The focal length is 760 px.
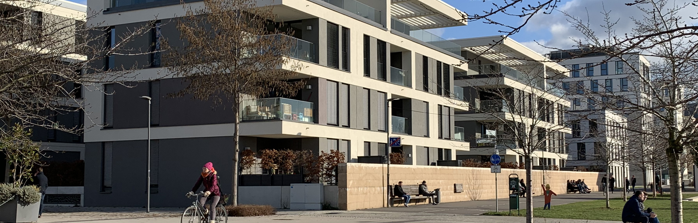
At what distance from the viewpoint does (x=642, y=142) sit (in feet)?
109

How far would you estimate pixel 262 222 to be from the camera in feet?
69.7

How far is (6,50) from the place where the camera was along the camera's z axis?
1107cm

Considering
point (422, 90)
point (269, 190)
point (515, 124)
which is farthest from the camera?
point (422, 90)

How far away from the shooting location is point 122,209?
32432 millimetres

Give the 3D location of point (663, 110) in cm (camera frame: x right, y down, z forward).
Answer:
(757, -3, 1814)

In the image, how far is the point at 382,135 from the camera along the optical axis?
38654 mm

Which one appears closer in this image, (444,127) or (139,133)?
(139,133)

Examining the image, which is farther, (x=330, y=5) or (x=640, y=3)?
(x=330, y=5)

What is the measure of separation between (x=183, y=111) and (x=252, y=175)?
4.76m

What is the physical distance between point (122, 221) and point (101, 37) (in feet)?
47.7

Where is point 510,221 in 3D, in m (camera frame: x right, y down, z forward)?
(4.54, 3.10, 21.21)

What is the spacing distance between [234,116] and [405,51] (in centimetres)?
1365

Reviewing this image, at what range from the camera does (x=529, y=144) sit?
16.4m

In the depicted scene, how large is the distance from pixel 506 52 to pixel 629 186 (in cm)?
2513

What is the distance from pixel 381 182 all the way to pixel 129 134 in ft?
39.1

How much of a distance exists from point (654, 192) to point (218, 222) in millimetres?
36119

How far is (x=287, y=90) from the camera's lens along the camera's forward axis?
94.0 feet

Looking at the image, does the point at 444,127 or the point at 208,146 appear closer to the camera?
the point at 208,146

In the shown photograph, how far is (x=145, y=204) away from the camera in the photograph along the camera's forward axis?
3424 cm

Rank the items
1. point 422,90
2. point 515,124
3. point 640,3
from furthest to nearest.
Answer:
point 422,90 > point 515,124 > point 640,3

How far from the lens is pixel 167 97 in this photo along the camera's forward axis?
31.9m

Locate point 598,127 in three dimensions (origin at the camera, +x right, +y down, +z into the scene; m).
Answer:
(16.15, 1.06, 48.83)
